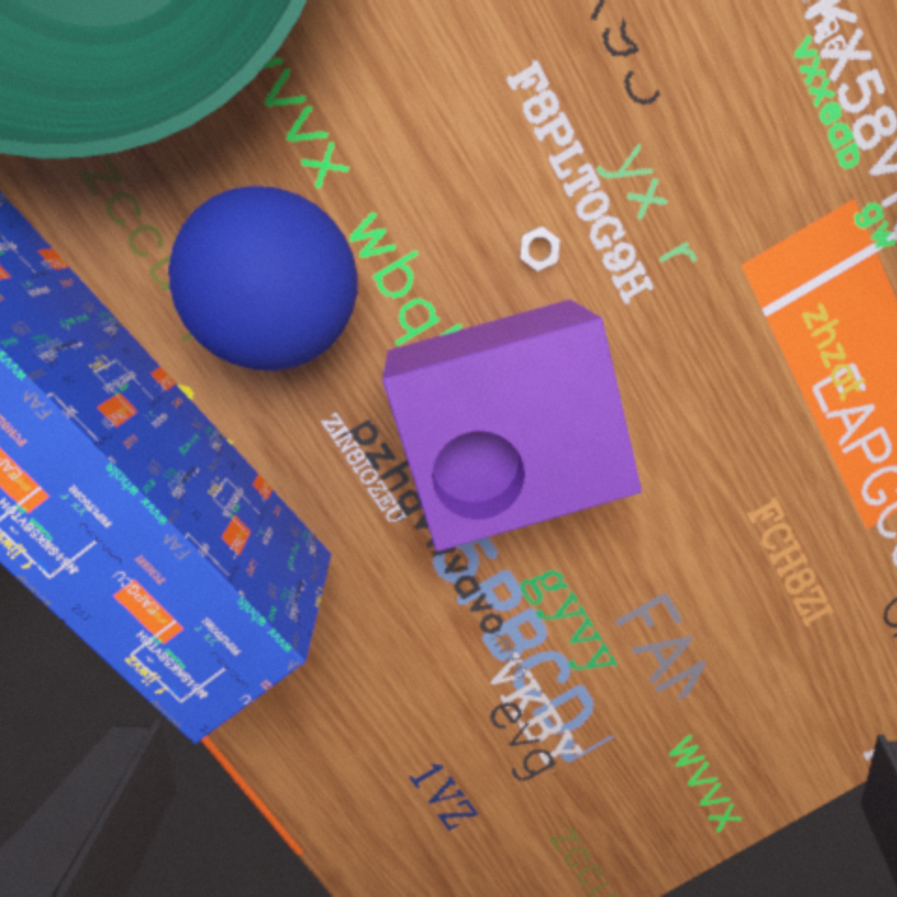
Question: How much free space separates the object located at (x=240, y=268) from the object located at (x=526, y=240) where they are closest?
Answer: 2.3 inches

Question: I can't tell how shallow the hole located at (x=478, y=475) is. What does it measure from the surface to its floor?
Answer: 0.7 inches

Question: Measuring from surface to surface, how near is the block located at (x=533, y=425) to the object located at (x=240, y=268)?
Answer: 0.7 inches

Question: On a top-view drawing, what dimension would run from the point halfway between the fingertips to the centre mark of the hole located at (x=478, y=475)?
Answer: 0.3 inches

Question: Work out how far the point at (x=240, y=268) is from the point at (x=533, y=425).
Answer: 3.8 inches

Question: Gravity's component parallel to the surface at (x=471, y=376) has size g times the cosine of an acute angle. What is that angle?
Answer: 90 deg

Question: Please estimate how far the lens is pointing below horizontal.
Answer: 74 deg

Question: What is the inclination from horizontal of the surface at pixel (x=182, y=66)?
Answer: 45 deg

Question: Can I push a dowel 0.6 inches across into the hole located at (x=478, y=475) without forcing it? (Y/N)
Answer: Y

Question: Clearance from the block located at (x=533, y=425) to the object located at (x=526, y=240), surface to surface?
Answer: 0.5 inches

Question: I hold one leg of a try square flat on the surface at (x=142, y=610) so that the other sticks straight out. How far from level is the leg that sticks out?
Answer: 90 deg

